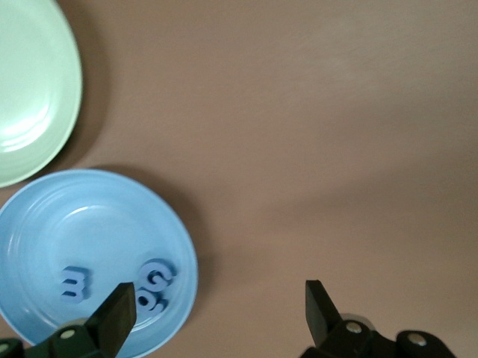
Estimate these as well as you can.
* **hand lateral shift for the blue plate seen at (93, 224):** Left by 13 cm
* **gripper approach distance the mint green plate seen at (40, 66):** 12 cm
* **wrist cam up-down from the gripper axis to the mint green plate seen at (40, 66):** Up by 15 cm
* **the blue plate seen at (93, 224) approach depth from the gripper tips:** 13 cm
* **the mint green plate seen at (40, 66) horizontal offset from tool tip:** Left by 17 cm
